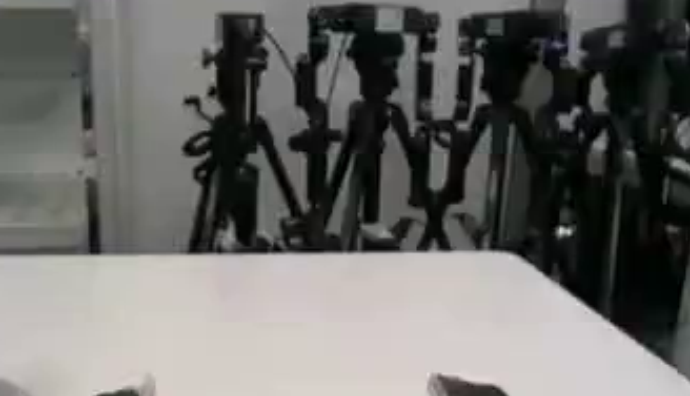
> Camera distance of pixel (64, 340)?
512 mm
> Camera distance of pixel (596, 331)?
583 mm
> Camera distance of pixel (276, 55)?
1682 mm
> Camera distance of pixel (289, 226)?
1277 mm
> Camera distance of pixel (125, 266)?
687 mm
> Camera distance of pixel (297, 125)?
1678 mm
